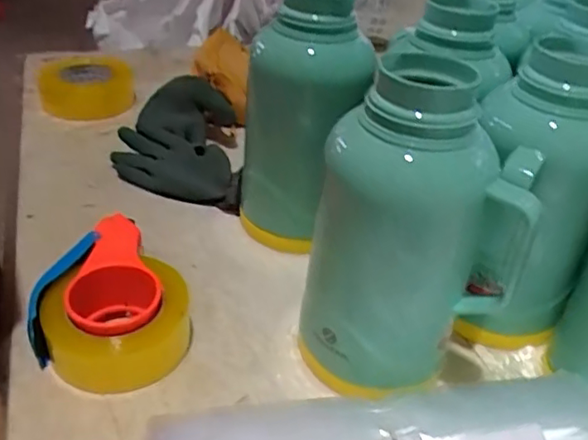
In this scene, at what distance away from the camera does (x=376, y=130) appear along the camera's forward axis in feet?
1.343

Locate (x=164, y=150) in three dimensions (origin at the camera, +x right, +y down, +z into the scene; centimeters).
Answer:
(-17.0, -9.2, 78.0)

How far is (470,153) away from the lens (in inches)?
16.28

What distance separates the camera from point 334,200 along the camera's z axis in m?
0.470

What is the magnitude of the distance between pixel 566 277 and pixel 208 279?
336mm

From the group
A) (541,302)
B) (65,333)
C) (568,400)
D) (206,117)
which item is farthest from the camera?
(206,117)

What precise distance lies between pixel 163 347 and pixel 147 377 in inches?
1.70

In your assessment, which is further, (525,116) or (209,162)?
(209,162)

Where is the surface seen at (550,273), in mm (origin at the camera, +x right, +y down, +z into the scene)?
(226, 47, 525)

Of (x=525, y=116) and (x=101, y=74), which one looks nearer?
(x=525, y=116)

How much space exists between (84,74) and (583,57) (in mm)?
778

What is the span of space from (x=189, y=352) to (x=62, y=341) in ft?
0.338

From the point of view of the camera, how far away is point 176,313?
50.0cm

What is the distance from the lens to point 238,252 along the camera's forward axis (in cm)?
63.8

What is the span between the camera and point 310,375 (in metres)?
0.518

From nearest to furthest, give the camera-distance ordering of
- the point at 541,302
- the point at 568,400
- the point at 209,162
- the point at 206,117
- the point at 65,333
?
1. the point at 568,400
2. the point at 65,333
3. the point at 541,302
4. the point at 209,162
5. the point at 206,117

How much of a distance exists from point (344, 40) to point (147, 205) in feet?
1.050

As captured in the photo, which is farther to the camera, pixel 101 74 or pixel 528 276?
pixel 101 74

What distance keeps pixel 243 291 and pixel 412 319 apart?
0.190 metres

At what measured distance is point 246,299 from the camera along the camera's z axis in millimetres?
583

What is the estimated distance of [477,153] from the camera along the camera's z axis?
414mm

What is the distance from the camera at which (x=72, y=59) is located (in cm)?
101.5

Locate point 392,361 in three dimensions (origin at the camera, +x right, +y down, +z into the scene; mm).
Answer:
(80, 115, 485)
